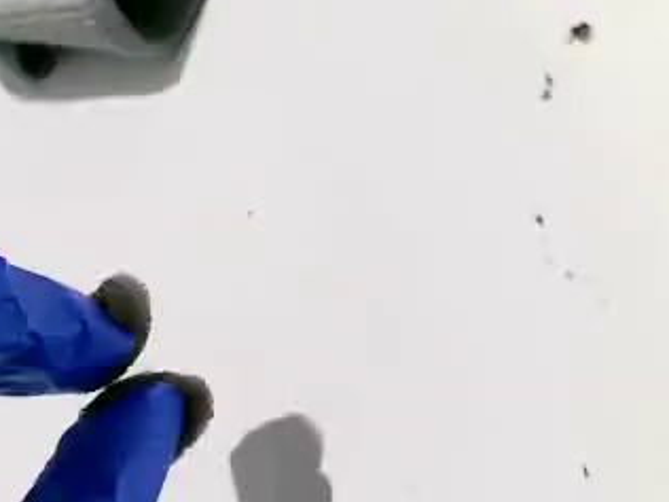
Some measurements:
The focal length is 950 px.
Measured from the camera, point (327, 390) is 15.4 cm away.
From the viewpoint of this photo, point (424, 261) is 14.9 cm away.
The actual distance between point (424, 261) and point (600, 435) is close to 3.9 cm.
As far as I can tell, point (468, 316) is 14.1 cm from the camera.
